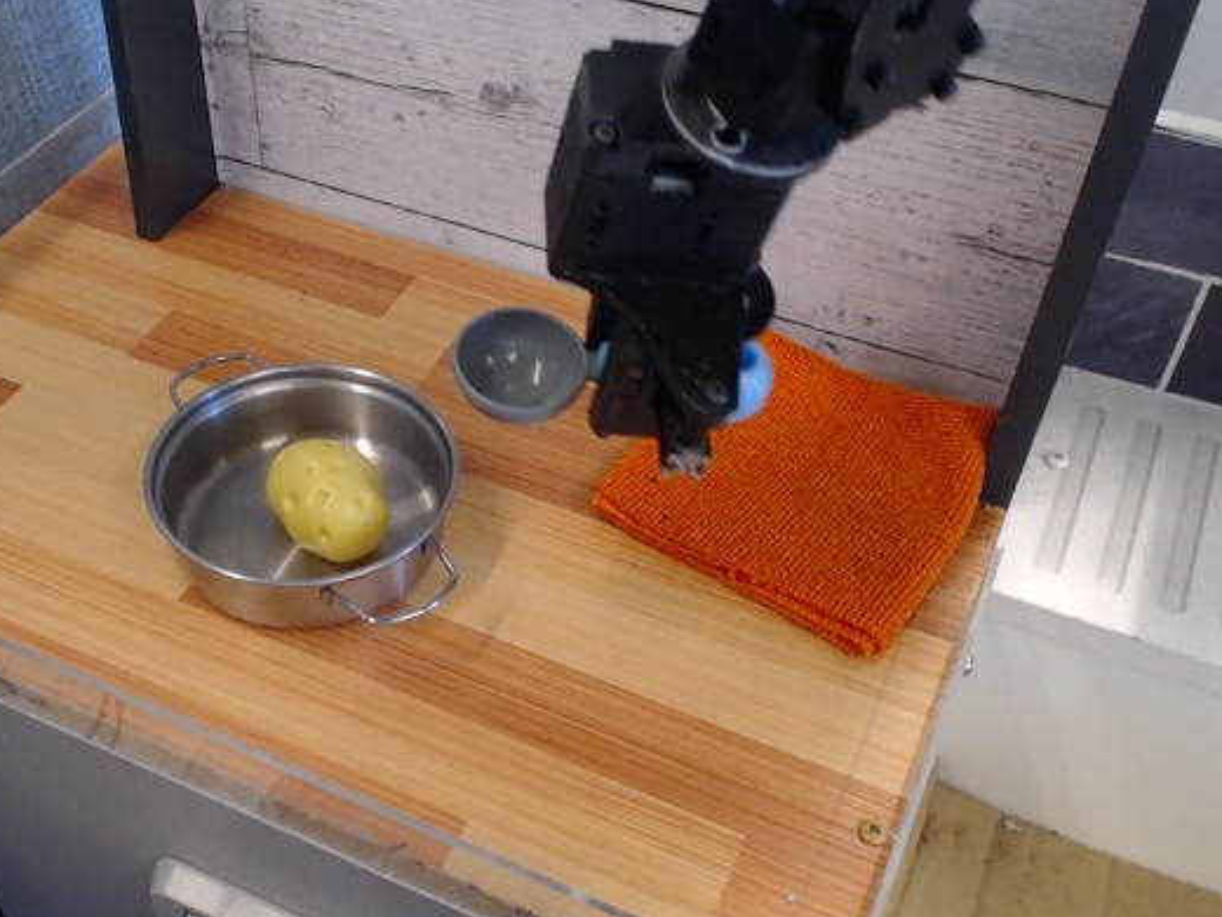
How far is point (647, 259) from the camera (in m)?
0.324
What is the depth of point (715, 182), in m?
0.301
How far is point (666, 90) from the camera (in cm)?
29.5
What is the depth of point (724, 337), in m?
0.323
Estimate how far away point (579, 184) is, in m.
0.303
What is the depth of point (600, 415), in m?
0.369
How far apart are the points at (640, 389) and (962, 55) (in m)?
0.106
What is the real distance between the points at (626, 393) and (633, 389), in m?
0.003
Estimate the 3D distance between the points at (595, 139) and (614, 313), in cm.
9.8
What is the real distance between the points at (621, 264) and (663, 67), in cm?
4.5
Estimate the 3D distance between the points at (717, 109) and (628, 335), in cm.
6.4
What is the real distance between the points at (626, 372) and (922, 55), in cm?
10.2
